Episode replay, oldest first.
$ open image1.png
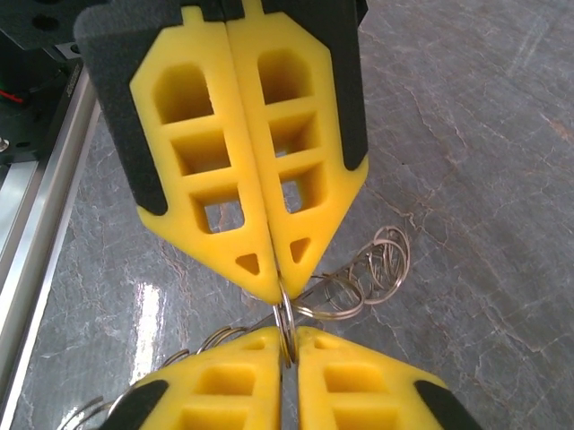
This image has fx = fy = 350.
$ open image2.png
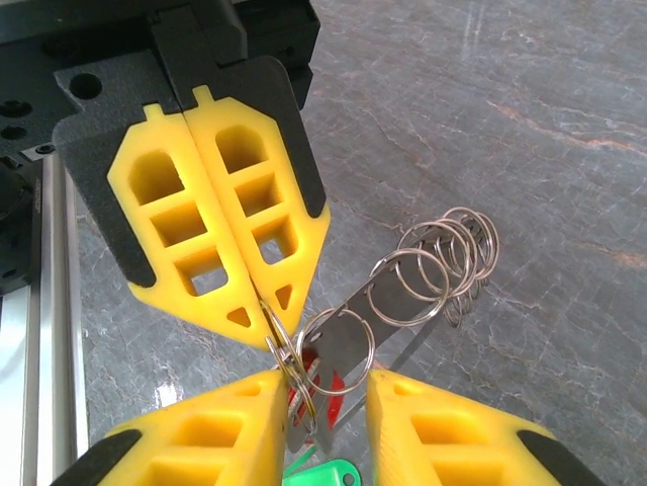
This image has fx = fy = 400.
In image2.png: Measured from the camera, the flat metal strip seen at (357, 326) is 125 mm away.
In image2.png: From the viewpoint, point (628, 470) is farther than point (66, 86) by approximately 109 mm.
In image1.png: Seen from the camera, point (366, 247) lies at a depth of 227 mm.
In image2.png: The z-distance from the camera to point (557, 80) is 374 mm.
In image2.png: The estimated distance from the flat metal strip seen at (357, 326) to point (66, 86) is 98 mm.
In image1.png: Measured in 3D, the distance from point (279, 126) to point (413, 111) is 262 mm.
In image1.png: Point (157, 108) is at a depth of 69 mm.
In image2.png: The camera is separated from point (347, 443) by 218 mm.
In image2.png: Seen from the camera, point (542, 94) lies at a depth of 364 mm.
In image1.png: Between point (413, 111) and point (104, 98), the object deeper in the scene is point (413, 111).
